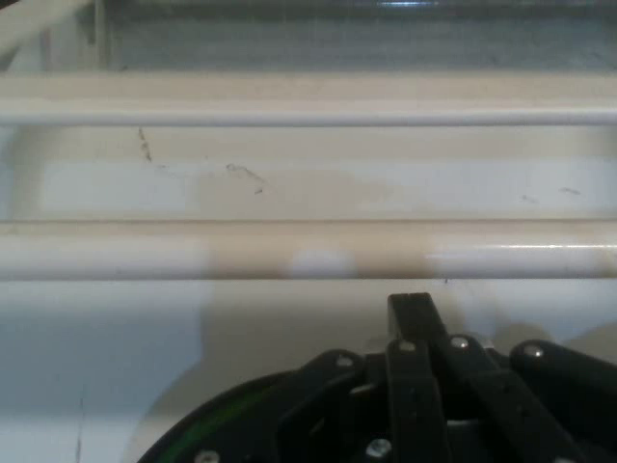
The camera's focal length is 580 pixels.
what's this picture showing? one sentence A black gripper with visible screws reaches in from the bottom edge, casting shadows on a white surface that has pale bars running across it and a few dark scuffs.
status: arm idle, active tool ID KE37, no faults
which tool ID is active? KE37
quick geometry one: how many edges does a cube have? A cube has 12 edges.
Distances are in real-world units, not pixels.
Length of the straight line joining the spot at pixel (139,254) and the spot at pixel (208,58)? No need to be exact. About 24 cm.
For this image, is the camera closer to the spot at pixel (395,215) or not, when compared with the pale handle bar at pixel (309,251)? No.
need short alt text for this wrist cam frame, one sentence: Black robot gripper in front of a scuffed white surface with pale horizontal bars.
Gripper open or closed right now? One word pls Closed
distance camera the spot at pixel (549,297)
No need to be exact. About 30 cm.
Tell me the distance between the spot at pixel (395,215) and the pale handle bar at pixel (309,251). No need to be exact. About 15 cm.
